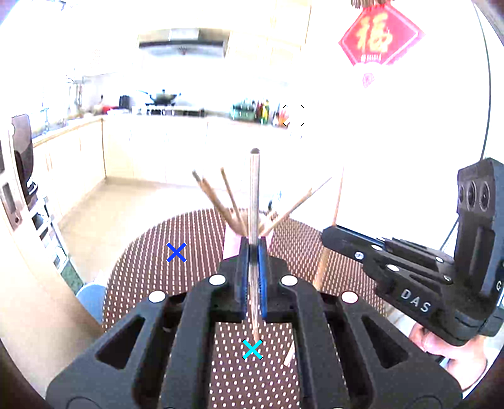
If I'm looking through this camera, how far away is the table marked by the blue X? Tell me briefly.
It's 344 millimeters away.
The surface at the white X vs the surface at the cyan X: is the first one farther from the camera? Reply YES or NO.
YES
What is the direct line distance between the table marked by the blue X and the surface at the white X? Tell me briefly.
Estimated: 1846 millimeters.
